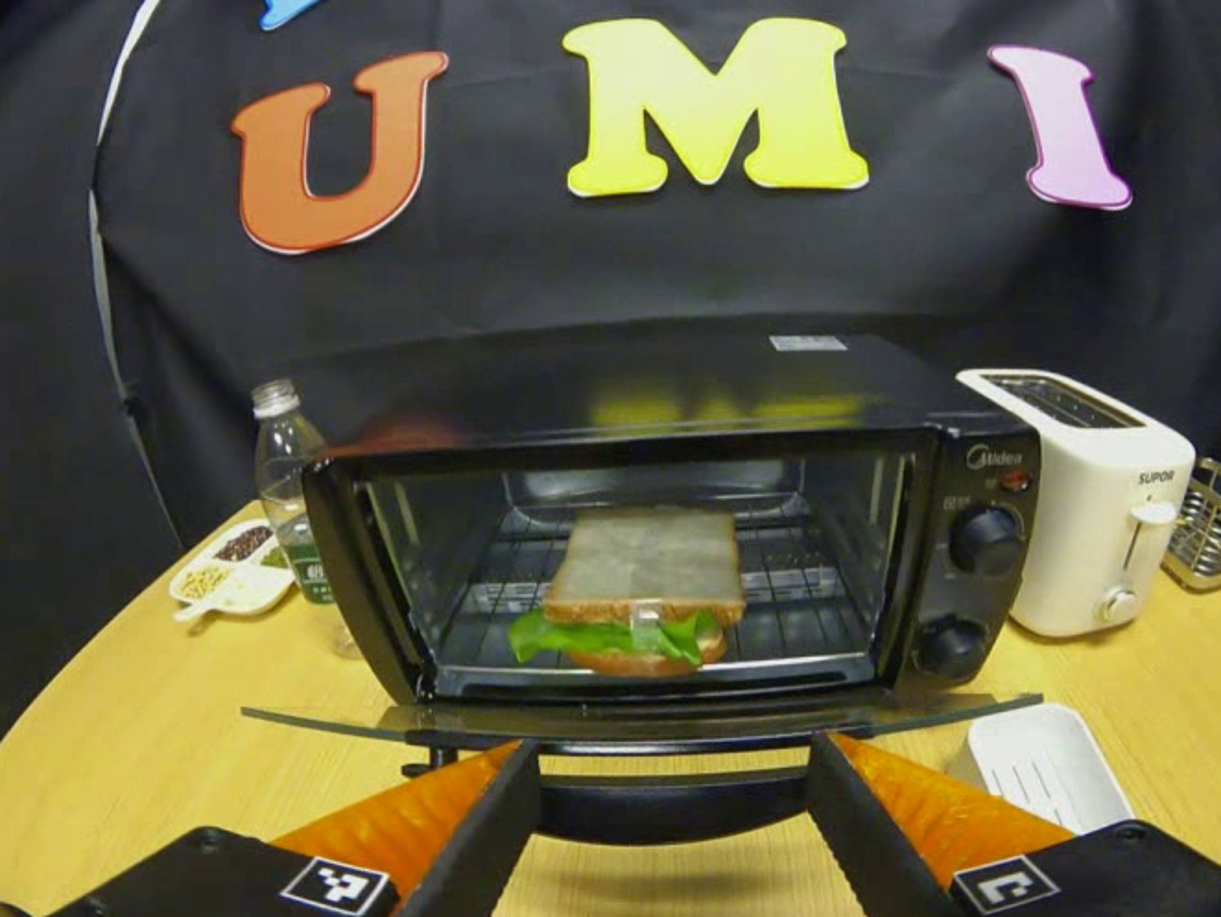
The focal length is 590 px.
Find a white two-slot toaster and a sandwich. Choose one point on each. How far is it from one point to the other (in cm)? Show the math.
White two-slot toaster: at (1118, 460), depth ≈ 26.9 cm
Sandwich: at (642, 607), depth ≈ 28.4 cm
Offset in the image plane ≈ 28.2 cm
Depth offset = 28.4 - 26.9 = 1.5 cm
Total distance = √(offset in the image plane² + depth offset²) = √(28.2² + 1.5²) = 28.2 cm
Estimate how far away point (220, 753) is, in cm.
26.7
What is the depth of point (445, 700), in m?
0.298
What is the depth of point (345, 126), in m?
0.508
